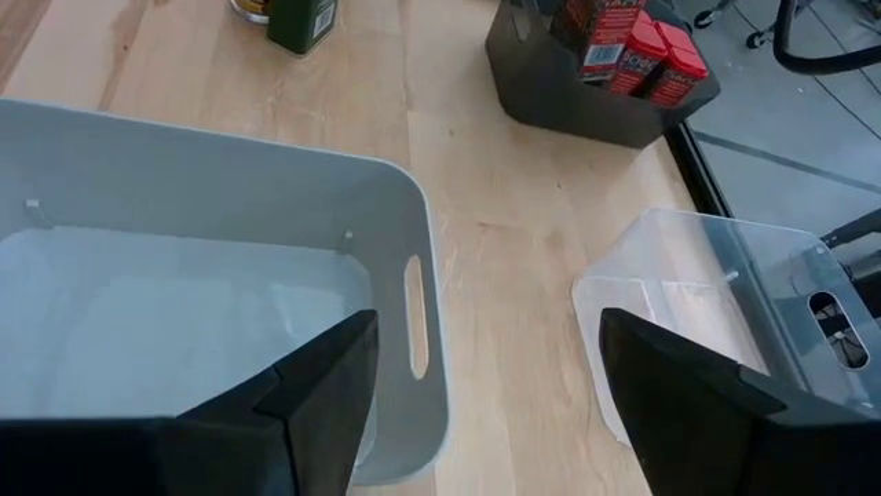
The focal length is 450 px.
how far do I still have to push forward to be even with the grey bin @ [197, 243]
Answer: 12.9 cm
What two moves in the plane normal to the approach direction would put the TCP in line with the lid @ [647, 42]?
Answer: right by 16.4 cm, up by 9.0 cm
The grey bin @ [197, 243], left of the hand or right of it?
Answer: left
